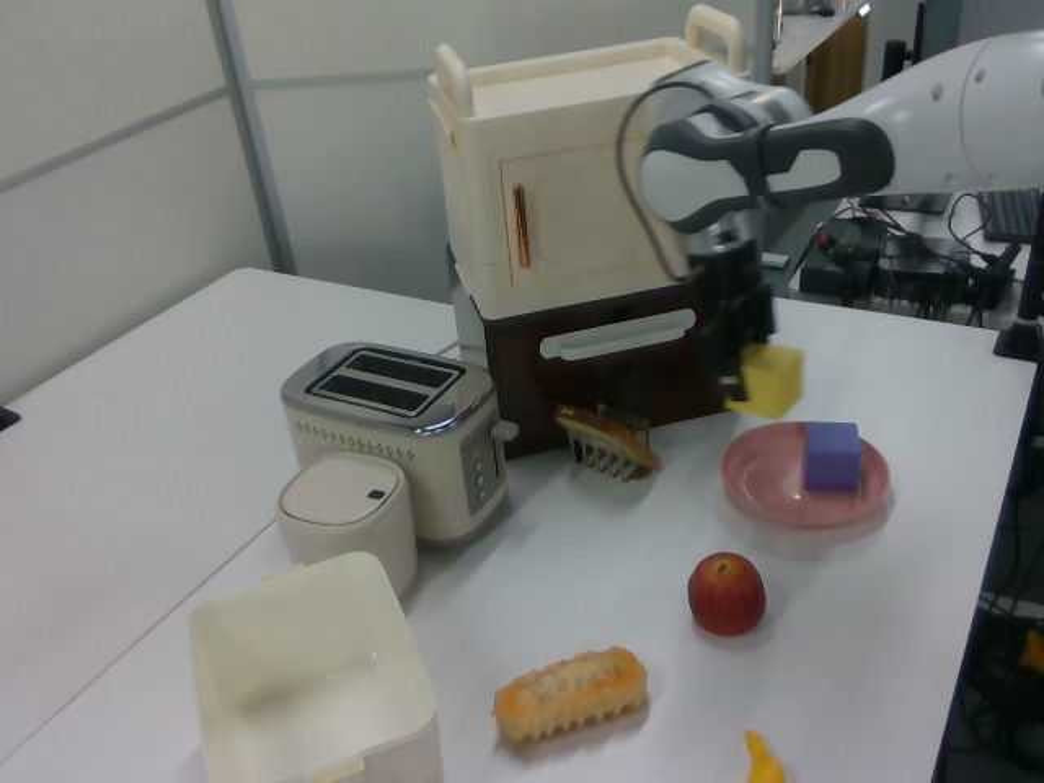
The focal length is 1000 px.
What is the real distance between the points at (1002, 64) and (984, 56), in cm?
2.0
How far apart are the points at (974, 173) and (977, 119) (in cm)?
4.3
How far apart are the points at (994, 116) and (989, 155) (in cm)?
2.8
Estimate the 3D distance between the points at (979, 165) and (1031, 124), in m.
0.050
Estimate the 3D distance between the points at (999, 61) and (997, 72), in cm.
1.0
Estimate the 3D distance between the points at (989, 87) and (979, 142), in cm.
3.7
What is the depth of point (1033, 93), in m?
0.651
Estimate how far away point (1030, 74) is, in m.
0.654
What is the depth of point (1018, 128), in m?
0.663
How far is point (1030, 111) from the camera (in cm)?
65.4
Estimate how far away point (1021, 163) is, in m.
0.677
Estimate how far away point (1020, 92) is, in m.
0.658
